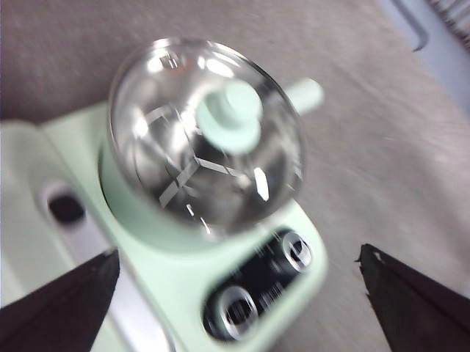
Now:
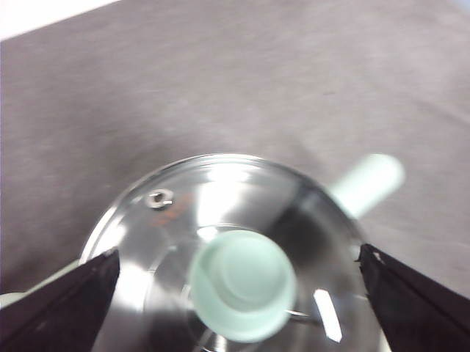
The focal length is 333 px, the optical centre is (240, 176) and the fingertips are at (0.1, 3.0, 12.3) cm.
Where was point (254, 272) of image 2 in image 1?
[246, 103]
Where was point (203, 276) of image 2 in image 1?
[205, 108]
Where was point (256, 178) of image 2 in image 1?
[235, 69]
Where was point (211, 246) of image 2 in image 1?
[212, 92]
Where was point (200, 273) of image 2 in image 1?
[203, 106]
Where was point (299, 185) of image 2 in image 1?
[264, 82]
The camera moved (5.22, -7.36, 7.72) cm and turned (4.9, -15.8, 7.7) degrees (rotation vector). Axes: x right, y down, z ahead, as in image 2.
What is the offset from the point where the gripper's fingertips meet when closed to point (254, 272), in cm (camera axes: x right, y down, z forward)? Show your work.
Same point in image 1: (246, 103)
Lens distortion: small
Without the rotation = (246, 103) rotated by (-4.9, 15.8, -7.7) degrees = (331, 124)
Shift in y = 124 - 272 = -148 px
Pixels from centre = 124 - 176 = -52 px
Depth = (focal length * move down - pixels from centre * move ahead) / shift = (333 * (-7.36) - (-52) * 7.72) / (-148) = (-2450.88 - (-401.44)) / (-148) = -2049.44 / (-148) = 13.8 cm
Right of the camera = (x - centre x) * depth / focal length = (254 - 240) * 13.8 / 333 = 0.6 cm
Down from the camera = (y - centre y) * depth / focal length = (272 - 176) * 13.8 / 333 = 4.0 cm
Offset = (right, down, depth) - fingertips = (0.6, 4.0, 13.8) - (0.1, 3.0, 12.3) = (0.5, 1.0, 1.5) cm
Between the fingers? maybe
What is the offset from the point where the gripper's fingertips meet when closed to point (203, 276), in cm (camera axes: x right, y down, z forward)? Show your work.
Same point in image 1: (205, 108)
Lens distortion: small
Without the rotation = (205, 108) rotated by (-4.9, 15.8, -7.7) degrees = (290, 136)
Shift in y = 136 - 276 = -140 px
Pixels from centre = 136 - 176 = -40 px
Depth = (focal length * move down - pixels from centre * move ahead) / shift = (333 * (-7.36) - (-40) * 7.72) / (-140) = (-2450.88 - (-308.8)) / (-140) = -2142.08 / (-140) = 15.3 cm
Right of the camera = (x - centre x) * depth / focal length = (203 - 240) * 15.3 / 333 = -1.7 cm
Down from the camera = (y - centre y) * depth / focal length = (276 - 176) * 15.3 / 333 = 4.6 cm
Offset = (right, down, depth) - fingertips = (-1.7, 4.6, 15.3) - (0.1, 3.0, 12.3) = (-1.8, 1.6, 3.0) cm
Between the fingers? no
